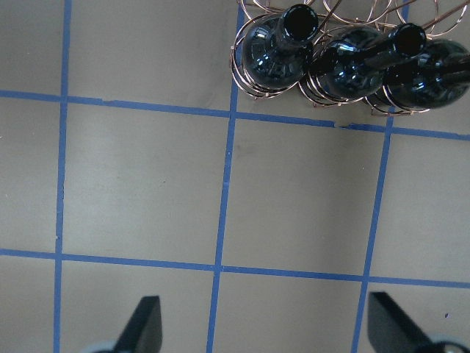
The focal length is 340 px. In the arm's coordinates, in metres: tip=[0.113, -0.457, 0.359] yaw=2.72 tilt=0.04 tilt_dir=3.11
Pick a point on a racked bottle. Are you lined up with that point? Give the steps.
Racked bottle: at (266, 55)
Where the gripper would land: (237, 196)
Gap right in the picture ≈ 0.024 m
Gap up in the picture ≈ 0.159 m
Picture right, in the arm's axes = (cos(yaw), sin(yaw)) = (cos(2.72), sin(2.72)) = (-0.912, 0.409)
Picture up, in the arm's axes = (-sin(yaw), cos(yaw)) = (-0.409, -0.912)
Move = gap right · picture right + gap up · picture up = 0.024 · (-0.912, 0.409) + 0.159 · (-0.409, -0.912) = (-0.087, -0.135) m
New position = tip + move = (0.113, -0.457) + (-0.087, -0.135) = (0.026, -0.592) m
Distance to move = √((-0.087)² + (-0.135)²) = 0.161 m
Lined up (within 0.02 m)? 0.161 ≥ 0.02, so no
